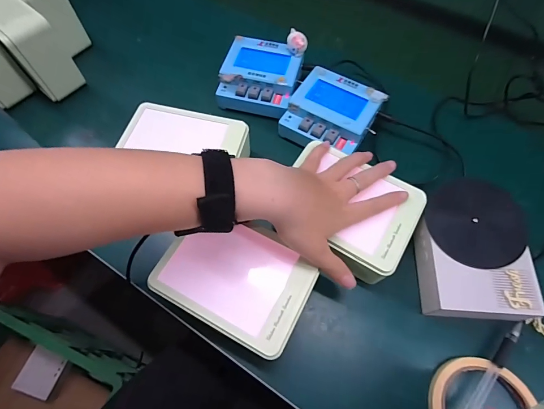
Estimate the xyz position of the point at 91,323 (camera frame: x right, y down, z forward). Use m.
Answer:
(-0.595, 0.392, 1.042)

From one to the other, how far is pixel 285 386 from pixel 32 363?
2.628 feet

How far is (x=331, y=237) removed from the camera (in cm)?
29.3

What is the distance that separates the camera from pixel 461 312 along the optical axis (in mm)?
290

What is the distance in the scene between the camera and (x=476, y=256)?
31.6cm

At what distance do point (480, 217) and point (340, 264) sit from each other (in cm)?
15.8

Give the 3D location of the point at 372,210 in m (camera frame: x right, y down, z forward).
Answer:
(0.100, 0.006, 0.312)

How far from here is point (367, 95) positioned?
40.0 centimetres

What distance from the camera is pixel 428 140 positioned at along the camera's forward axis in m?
0.409

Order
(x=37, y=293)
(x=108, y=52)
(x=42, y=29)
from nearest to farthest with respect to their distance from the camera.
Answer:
(x=42, y=29) → (x=108, y=52) → (x=37, y=293)

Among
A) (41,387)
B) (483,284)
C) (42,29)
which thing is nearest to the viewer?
(483,284)

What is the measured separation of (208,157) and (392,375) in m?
0.267

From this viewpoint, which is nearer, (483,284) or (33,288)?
(483,284)

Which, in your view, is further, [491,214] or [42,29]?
[42,29]

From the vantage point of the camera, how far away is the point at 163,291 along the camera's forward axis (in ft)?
0.958

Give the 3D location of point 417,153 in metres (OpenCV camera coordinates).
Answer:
(0.189, -0.066, 0.411)

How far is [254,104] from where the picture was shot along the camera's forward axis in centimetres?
42.5

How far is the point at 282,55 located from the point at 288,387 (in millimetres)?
411

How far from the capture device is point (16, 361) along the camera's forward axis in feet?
2.654

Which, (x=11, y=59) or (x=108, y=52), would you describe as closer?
(x=11, y=59)

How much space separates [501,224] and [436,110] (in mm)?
200

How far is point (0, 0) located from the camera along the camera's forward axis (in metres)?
0.402

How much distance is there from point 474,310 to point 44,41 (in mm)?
577
